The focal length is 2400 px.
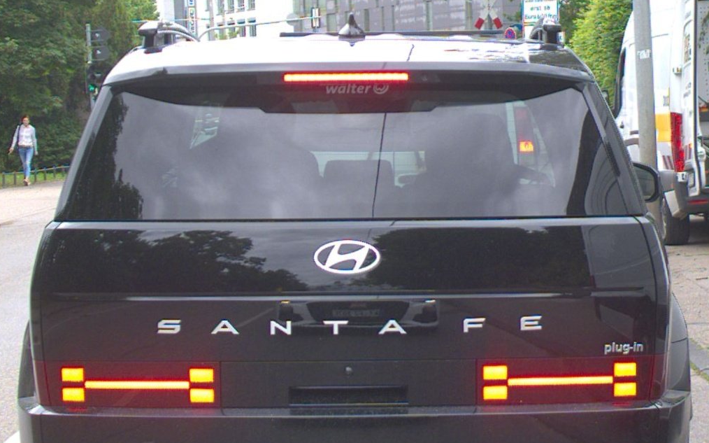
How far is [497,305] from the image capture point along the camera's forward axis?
6025 millimetres

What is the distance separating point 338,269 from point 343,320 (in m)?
0.15

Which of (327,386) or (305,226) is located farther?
(305,226)

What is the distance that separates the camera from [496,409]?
6025 millimetres

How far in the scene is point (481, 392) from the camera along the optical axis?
5993mm

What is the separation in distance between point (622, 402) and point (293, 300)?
975 millimetres

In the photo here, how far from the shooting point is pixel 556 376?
597 cm

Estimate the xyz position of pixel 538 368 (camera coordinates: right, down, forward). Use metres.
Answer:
(0.46, 0.36, 5.98)

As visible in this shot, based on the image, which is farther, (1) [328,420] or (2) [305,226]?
(2) [305,226]

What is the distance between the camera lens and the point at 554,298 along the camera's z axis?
6.06m

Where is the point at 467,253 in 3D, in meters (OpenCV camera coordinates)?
(0.29, 0.08, 6.09)

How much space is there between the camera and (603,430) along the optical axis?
602 cm

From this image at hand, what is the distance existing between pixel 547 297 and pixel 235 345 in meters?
0.79

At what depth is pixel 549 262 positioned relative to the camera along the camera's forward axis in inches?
237

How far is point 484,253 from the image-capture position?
609cm

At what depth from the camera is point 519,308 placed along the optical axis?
608cm

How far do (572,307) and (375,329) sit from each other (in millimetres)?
503

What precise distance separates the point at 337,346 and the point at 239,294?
352 mm

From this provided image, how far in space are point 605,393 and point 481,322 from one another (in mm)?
372

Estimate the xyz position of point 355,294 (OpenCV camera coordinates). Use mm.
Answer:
(4, 181, 5993)
